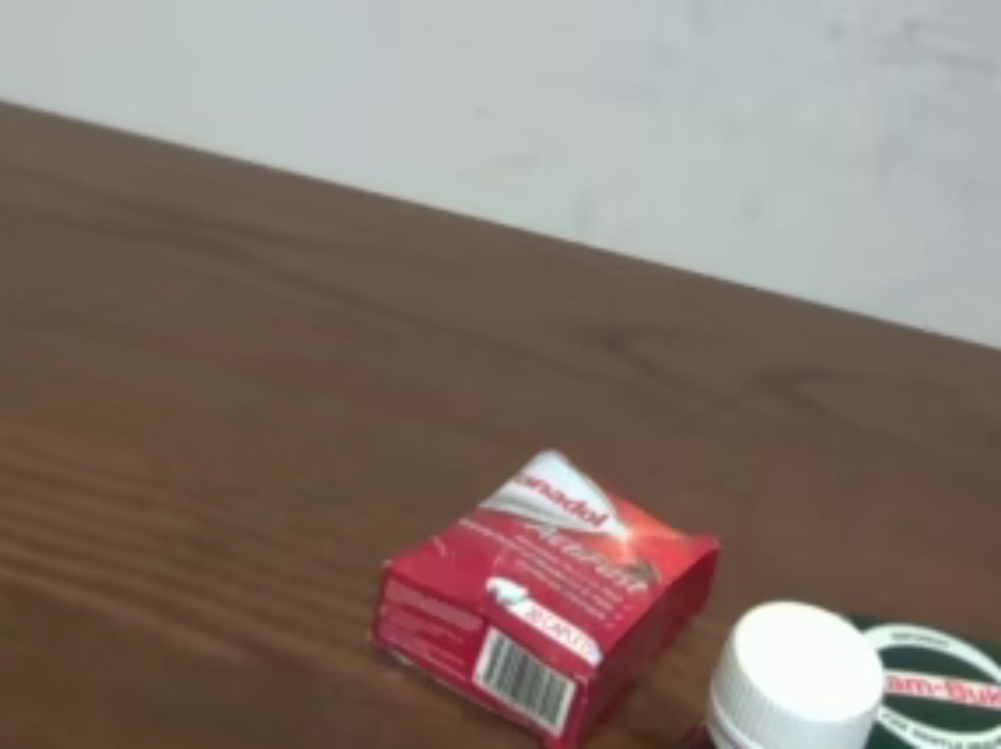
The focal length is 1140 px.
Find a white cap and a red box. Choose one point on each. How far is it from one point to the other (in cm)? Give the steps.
White cap: at (803, 670), depth ~ 20.4 cm
Red box: at (537, 600), depth ~ 31.8 cm
Gap in the image plane ~ 5.4 cm
Depth gap = 31.8 - 20.4 = 11.4 cm
Total distance = sqrt(gap in the image plane**2 + depth gap**2) = sqrt(5.4**2 + 11.4**2) = 12.6 cm
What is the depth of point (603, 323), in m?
0.550
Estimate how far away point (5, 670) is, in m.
0.306
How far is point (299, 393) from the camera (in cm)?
44.7
